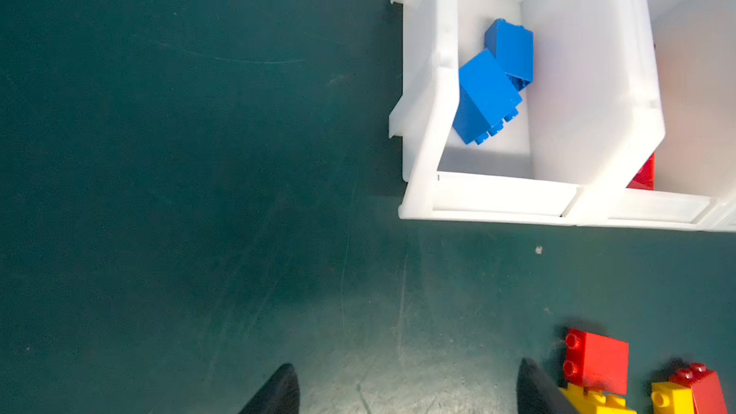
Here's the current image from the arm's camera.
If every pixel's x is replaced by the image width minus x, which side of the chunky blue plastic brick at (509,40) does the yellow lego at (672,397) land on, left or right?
Left

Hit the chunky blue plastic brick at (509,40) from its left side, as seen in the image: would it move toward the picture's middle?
No

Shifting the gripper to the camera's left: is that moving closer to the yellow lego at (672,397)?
No

